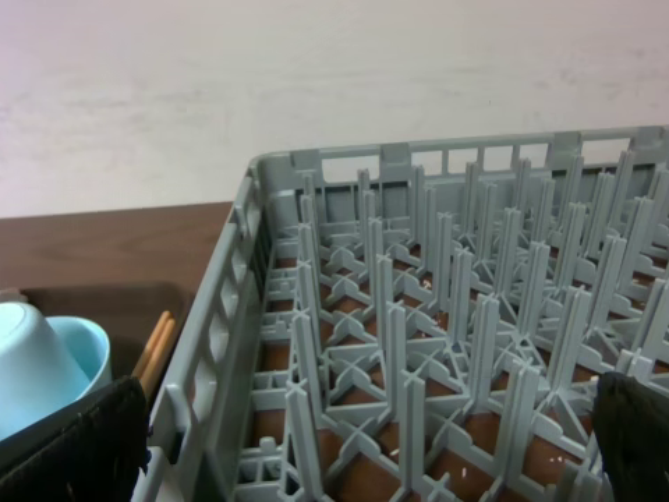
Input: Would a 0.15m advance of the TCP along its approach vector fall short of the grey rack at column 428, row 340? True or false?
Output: true
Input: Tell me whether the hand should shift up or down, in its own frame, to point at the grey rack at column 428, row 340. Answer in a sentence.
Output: For pointing at the grey rack at column 428, row 340, the required vertical shift in the gripper's frame is down.
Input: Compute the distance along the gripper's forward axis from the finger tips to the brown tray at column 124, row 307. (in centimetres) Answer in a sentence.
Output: The brown tray at column 124, row 307 lies ahead of the gripper tips, along the gripper axis, by 28.0cm.
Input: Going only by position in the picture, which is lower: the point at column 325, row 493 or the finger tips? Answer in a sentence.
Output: The point at column 325, row 493 is lower in the picture.
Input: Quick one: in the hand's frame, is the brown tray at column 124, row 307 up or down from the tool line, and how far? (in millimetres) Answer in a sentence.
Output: The up/down offset of the brown tray at column 124, row 307 from the tool axis, in the gripper frame, is 149mm down.
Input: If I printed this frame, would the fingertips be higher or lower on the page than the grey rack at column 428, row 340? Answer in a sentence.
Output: The fingertips are lower in the frame.
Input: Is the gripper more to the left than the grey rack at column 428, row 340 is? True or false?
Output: true
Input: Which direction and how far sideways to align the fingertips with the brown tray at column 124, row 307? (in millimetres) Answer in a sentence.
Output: The left/right gap between the gripper fingers and the brown tray at column 124, row 307 measures 219mm to the left.
